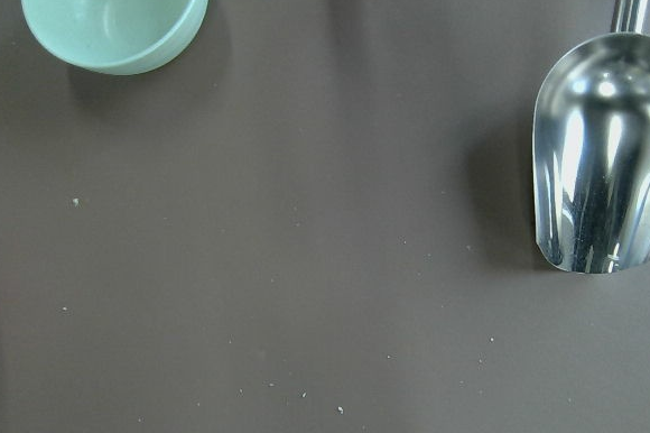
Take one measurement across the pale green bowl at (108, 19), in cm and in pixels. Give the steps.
Real size: about 12.0 cm
Edge pixels: (26, 20), (202, 20)
Apparent size = 202 - 26 = 176 px
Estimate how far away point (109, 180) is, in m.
0.399
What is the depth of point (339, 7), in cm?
38.9
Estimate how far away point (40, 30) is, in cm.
35.9
